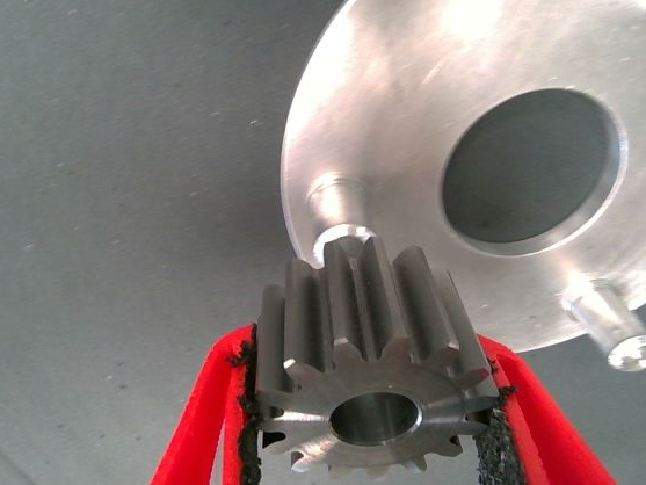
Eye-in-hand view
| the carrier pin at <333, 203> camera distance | 12 cm |
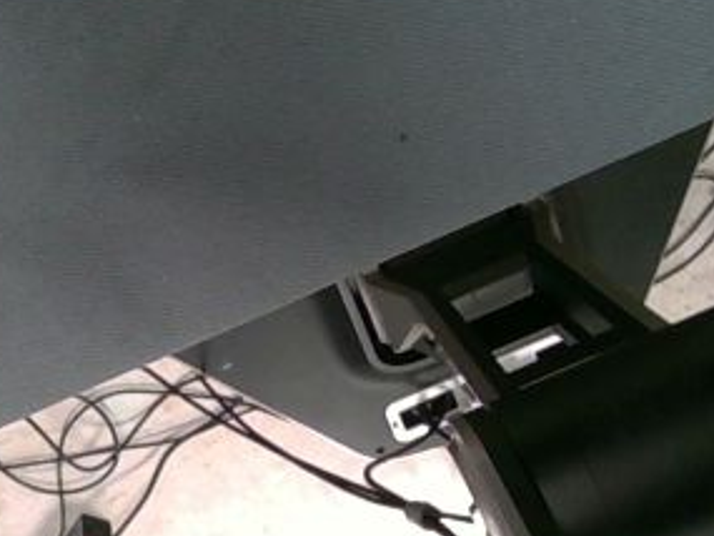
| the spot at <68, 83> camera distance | 18 cm |
